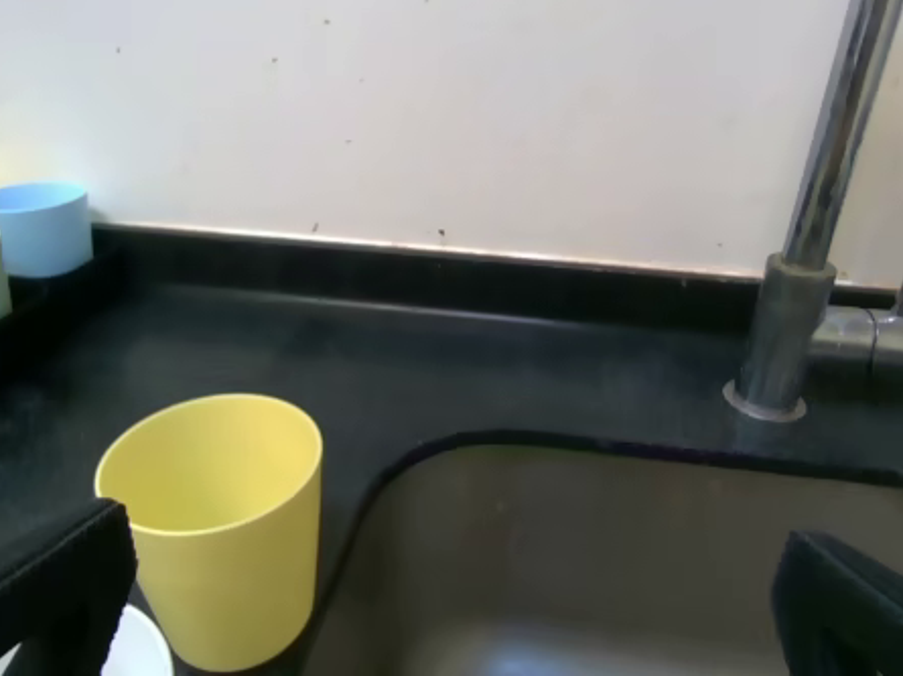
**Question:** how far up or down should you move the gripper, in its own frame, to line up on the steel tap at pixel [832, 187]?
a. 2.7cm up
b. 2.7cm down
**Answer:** b

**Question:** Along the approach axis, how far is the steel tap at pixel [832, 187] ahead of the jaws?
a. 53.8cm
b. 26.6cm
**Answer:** b

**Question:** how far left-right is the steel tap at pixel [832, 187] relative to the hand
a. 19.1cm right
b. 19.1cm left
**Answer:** a

